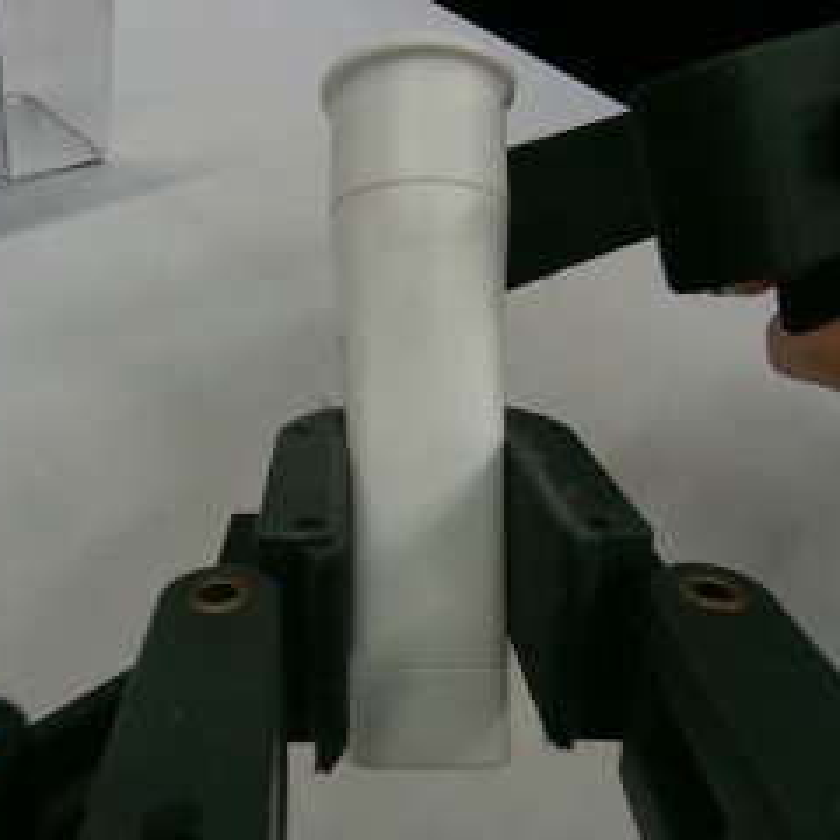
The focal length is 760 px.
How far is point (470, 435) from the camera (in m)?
0.083
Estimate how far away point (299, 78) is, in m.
0.385
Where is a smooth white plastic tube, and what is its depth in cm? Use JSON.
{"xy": [414, 96], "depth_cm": 8.5}
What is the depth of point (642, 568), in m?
0.066
